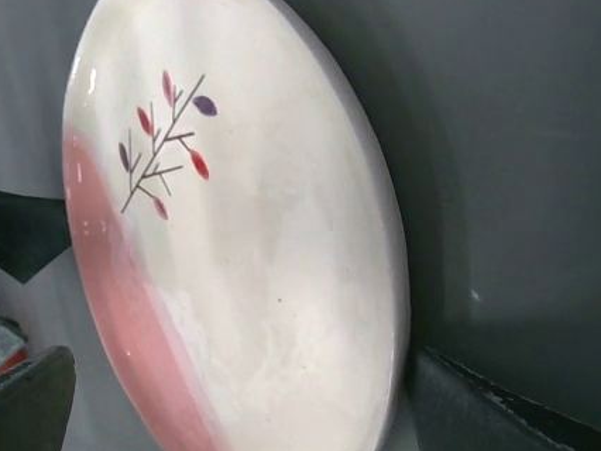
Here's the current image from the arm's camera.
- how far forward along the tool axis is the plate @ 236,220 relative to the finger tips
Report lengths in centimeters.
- 5.8 centimeters.
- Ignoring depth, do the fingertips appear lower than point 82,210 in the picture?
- Yes.
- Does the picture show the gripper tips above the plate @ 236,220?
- No.
